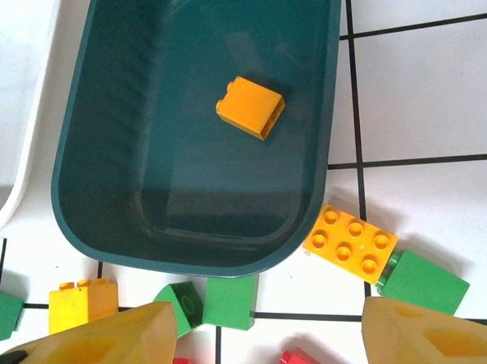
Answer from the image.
Give the straight-line distance between the yellow-orange lego at pixel (348,241) and the tool tip. Round it. -> roughly 11 cm
how do i move the hand so it points straight at the yellow lego at pixel (250,107), left/right and up/down
Round it. -> left: 1 cm; up: 3 cm
Whether the green brick at pixel (230,301) is to the gripper's right. -> no
How much does the wrist need to advance for the fingertips to be even with the teal container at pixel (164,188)? Round it. -> roughly 16 cm
Tell me the along-axis distance from the gripper's tips to the yellow lego at pixel (250,107). Round it. -> roughly 16 cm
